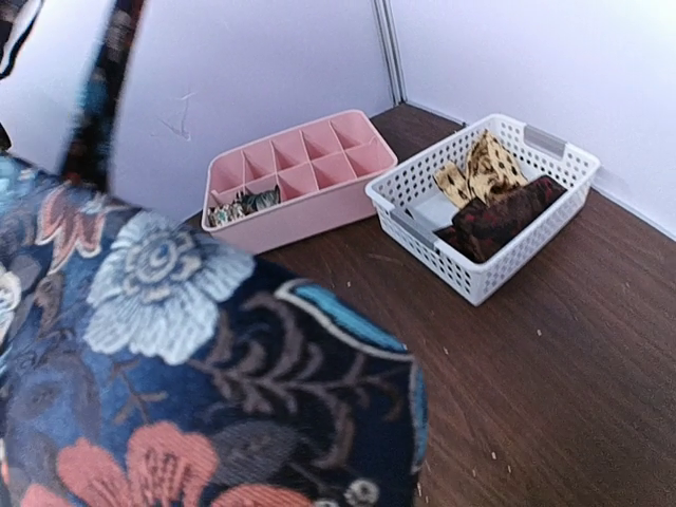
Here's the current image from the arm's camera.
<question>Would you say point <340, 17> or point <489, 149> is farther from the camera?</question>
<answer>Point <340, 17></answer>
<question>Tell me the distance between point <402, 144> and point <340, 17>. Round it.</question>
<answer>About 0.33 m</answer>
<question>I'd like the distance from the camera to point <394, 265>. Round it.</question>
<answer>About 0.48 m</answer>
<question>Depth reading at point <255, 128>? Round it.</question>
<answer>About 0.73 m</answer>
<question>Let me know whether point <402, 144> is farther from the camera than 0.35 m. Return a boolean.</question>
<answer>True</answer>
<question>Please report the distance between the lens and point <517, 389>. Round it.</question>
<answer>About 0.33 m</answer>
